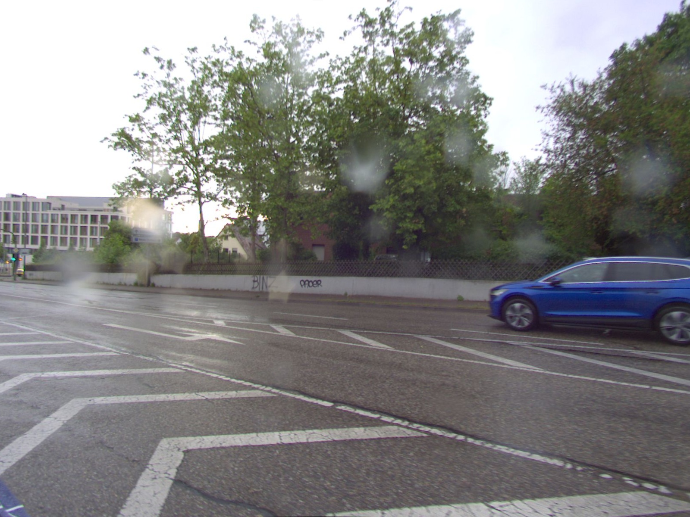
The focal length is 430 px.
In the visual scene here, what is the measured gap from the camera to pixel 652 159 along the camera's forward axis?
1494cm

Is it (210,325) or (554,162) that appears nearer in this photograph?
(210,325)

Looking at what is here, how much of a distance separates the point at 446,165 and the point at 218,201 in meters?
19.7

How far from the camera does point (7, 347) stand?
296 inches

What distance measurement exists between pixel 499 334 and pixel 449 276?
7.39m

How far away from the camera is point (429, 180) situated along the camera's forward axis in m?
15.7

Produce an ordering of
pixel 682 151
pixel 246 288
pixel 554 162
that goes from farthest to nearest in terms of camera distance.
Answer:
pixel 246 288 → pixel 554 162 → pixel 682 151

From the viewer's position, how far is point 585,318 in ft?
29.7

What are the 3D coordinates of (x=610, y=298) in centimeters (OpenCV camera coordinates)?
(515, 76, 868)

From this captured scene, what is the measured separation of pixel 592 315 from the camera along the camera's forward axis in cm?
892

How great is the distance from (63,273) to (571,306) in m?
45.3

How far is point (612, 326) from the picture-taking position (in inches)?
345

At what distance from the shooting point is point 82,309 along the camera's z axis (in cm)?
1479

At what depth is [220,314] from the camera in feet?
44.5

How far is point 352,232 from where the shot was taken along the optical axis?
826 inches

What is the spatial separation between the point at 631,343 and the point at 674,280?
4.37 feet

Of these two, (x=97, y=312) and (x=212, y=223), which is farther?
(x=212, y=223)

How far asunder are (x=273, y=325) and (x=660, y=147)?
12.6 m

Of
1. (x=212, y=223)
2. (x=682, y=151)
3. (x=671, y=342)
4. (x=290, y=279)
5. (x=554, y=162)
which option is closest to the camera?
(x=671, y=342)

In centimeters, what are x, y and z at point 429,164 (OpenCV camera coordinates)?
(306, -333, 1586)

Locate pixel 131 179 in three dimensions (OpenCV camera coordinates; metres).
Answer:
(-13.20, -4.80, 25.89)

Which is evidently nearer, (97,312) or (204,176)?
(97,312)

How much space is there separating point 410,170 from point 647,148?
7.08m
